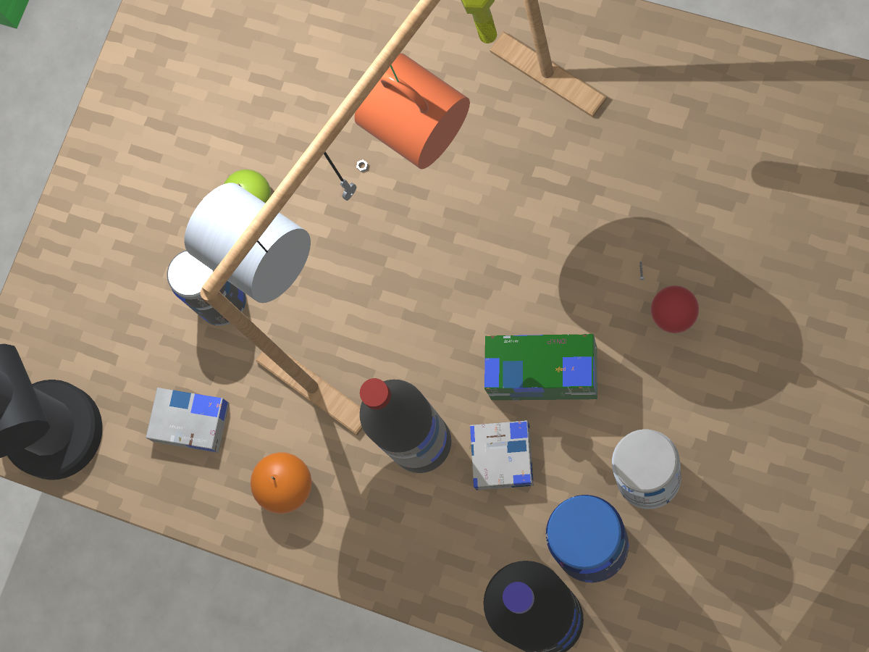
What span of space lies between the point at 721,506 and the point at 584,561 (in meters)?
0.217

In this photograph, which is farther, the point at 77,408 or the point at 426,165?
the point at 77,408

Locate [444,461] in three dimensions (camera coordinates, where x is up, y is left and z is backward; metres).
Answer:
(-0.162, -0.012, -2.039)

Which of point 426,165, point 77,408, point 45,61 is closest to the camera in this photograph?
point 426,165

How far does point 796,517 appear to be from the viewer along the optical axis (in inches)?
77.18

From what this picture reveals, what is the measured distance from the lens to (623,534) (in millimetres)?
1871

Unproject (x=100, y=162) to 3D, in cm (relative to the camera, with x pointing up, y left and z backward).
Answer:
(21.2, 43.4, -220.2)

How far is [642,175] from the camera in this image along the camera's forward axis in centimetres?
208.6

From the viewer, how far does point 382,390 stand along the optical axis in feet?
5.773

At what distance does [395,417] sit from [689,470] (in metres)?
0.388

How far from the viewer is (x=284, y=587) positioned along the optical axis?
2.772 metres

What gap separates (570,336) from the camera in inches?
77.94

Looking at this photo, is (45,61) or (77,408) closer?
(77,408)

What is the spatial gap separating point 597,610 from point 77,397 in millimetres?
685

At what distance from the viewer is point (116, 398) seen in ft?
6.963

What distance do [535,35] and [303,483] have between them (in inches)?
23.42

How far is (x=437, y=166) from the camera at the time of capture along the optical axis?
2.130m
